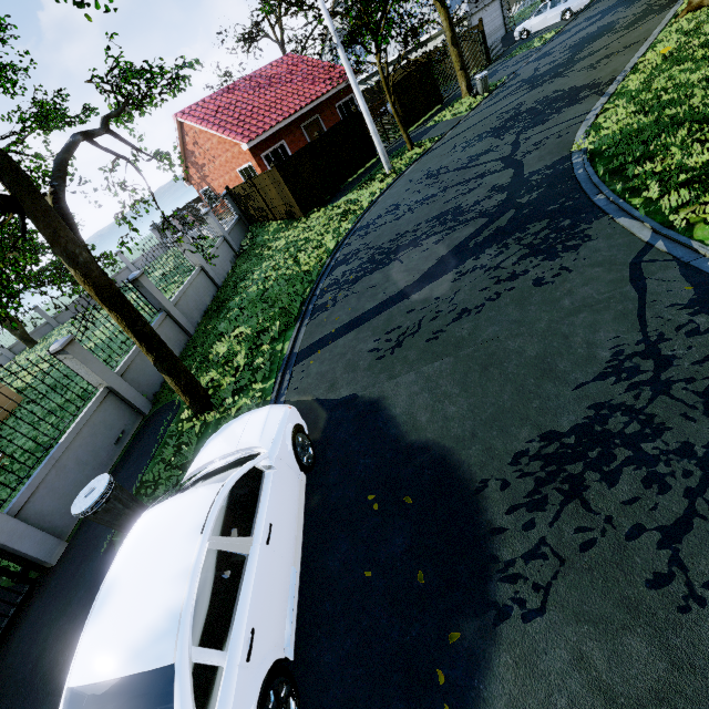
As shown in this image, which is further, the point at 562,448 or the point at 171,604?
the point at 562,448

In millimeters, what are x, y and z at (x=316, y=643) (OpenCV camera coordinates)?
(-378, 2857, 3510)

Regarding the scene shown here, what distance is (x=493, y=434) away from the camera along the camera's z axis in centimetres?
423

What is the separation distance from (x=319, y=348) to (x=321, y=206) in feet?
39.3

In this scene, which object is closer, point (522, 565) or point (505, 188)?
point (522, 565)

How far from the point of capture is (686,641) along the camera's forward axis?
243 centimetres

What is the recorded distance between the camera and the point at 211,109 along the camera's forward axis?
21859 mm

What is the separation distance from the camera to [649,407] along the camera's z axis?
3.64 metres

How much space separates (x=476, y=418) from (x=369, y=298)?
446cm

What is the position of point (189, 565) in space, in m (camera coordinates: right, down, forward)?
(-1.43, 1.83, 3.08)

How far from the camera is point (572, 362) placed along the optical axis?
4.45 metres

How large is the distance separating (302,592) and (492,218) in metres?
8.16

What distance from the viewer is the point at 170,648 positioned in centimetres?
269

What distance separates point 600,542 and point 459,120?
1961cm

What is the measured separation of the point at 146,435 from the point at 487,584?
795 cm

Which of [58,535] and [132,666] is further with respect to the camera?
[58,535]

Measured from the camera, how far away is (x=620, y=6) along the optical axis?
745 inches

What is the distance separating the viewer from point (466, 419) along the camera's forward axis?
15.0ft

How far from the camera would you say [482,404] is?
15.1 feet

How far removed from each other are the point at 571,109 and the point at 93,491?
51.3 feet

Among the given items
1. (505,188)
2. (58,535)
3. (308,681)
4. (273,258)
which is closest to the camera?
(308,681)

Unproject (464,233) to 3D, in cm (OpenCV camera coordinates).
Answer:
(260, -286, 837)

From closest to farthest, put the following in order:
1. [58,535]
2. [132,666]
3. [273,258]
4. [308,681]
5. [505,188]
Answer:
1. [132,666]
2. [308,681]
3. [58,535]
4. [505,188]
5. [273,258]
